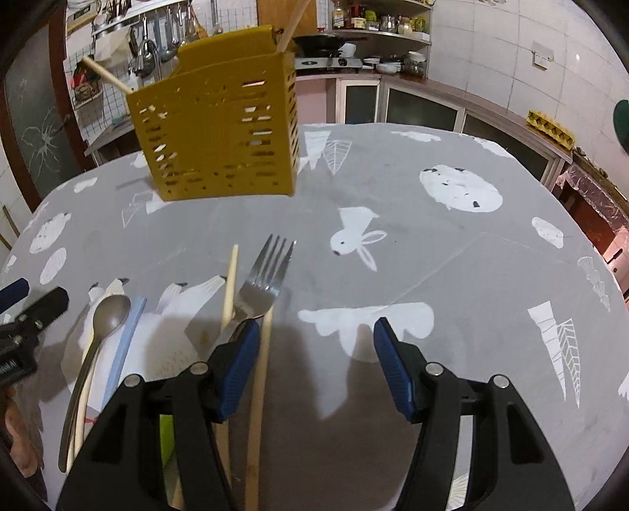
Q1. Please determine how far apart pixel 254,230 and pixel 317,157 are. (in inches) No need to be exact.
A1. 5

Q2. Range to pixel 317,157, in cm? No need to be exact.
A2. 26

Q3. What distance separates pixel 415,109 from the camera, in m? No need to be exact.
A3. 1.05

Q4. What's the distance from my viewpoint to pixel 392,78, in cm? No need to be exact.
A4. 102

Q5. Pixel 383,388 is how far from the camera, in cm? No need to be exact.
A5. 11

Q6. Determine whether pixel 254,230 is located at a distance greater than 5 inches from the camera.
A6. yes

